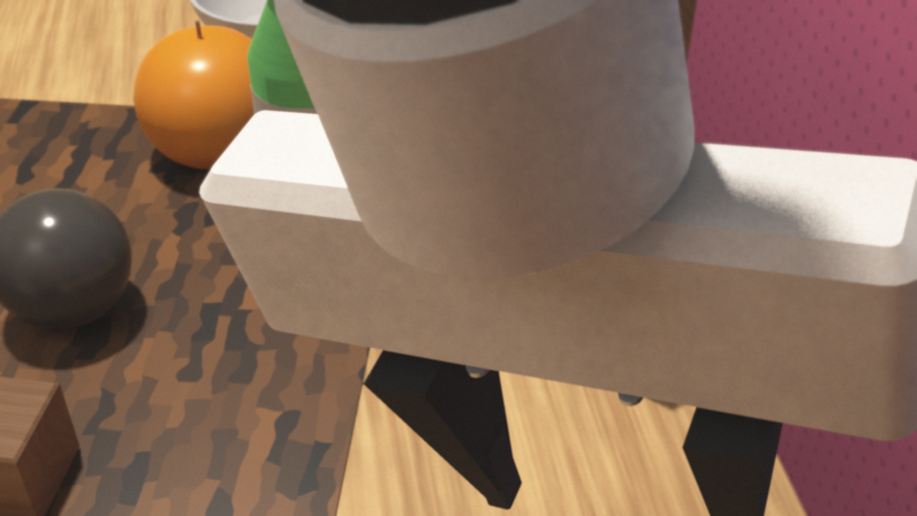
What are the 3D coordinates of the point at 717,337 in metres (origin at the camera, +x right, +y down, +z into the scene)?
(0.045, 0.014, 0.195)

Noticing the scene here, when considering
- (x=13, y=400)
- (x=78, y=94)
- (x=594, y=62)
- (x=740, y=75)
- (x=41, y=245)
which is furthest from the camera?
(x=740, y=75)

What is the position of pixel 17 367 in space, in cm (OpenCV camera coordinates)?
(-20.6, 5.1, 52.7)

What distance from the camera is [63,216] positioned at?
510 mm

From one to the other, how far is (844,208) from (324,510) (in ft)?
1.08

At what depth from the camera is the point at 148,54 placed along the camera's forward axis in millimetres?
615

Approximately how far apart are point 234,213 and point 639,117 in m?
0.09

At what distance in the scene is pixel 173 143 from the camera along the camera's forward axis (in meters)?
0.61

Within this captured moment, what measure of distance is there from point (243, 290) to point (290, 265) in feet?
1.13

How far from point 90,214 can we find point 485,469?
306 mm

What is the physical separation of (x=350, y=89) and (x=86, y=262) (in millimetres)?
379

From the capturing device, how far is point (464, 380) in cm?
26.1

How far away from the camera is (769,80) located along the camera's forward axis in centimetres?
83.2

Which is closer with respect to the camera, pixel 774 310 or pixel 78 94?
pixel 774 310

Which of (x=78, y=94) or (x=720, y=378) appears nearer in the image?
(x=720, y=378)

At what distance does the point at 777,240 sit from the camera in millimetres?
178

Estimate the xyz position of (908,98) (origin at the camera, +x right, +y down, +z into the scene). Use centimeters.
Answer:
(25.9, -9.2, 64.8)

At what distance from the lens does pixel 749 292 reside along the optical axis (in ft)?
0.60

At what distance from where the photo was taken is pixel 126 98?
0.70 metres

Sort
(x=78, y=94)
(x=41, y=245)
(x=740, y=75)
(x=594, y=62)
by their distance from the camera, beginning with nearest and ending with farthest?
1. (x=594, y=62)
2. (x=41, y=245)
3. (x=78, y=94)
4. (x=740, y=75)

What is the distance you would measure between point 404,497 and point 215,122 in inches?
9.41

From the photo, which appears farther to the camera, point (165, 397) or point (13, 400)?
point (165, 397)

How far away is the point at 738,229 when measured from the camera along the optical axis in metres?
0.18
